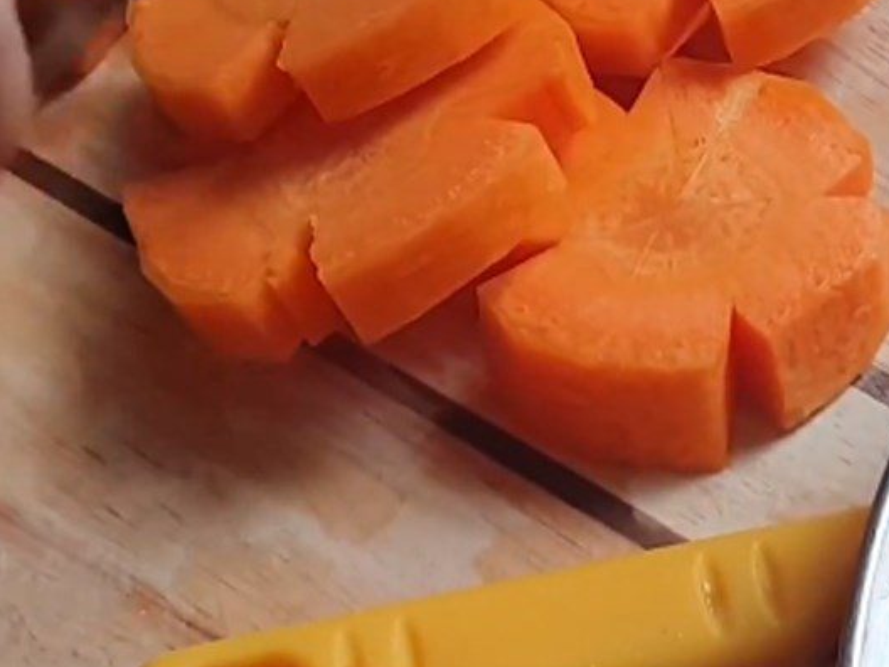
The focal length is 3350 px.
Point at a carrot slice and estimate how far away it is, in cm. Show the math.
Location: (367, 202)
Opposite edges: (165, 293), (593, 95)
Size in the image = √((593 − 165)² + (293 − 95)²) = 472 px
Real size ≈ 5.2 cm
Depth = focal length × real size ÷ size in the image = 3350 × 5.2 ÷ 472 = 36.9 cm
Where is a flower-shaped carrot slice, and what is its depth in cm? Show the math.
Location: (699, 273)
Opposite edges: (531, 432), (847, 125)
Size in the image = √((847 − 531)² + (432 − 125)²) = 441 px
Real size ≈ 4.9 cm
Depth = focal length × real size ÷ size in the image = 3350 × 4.9 ÷ 441 = 37.2 cm
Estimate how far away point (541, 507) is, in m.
0.37
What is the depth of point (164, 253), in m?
0.38
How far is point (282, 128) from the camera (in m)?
0.38
